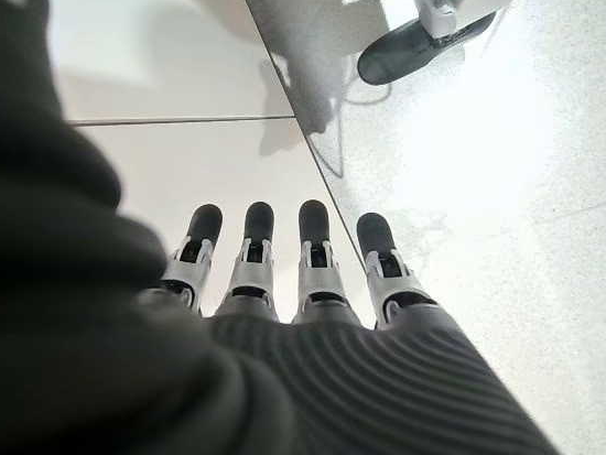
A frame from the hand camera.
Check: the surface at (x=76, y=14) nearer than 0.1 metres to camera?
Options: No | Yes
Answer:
No
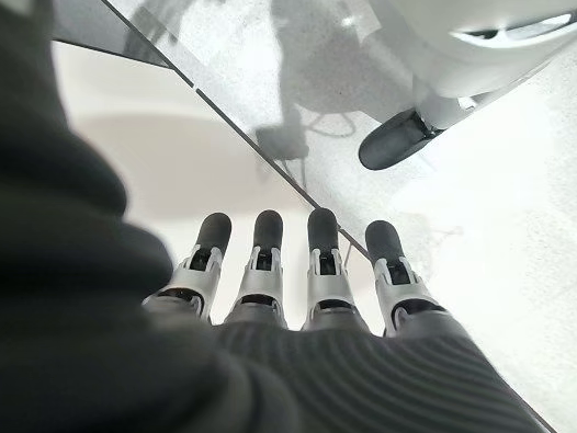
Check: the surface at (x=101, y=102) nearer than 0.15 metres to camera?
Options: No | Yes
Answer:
No
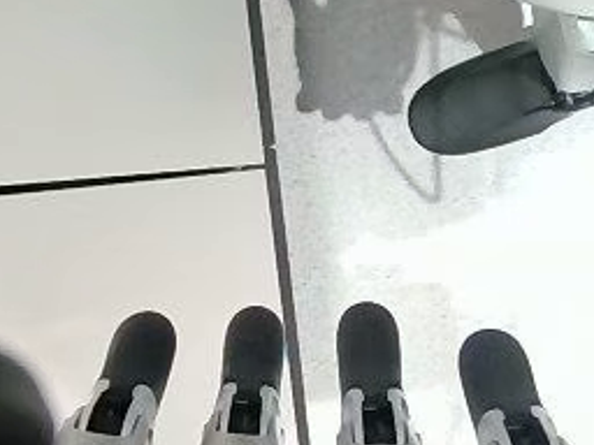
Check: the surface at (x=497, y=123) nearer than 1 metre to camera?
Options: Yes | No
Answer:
Yes
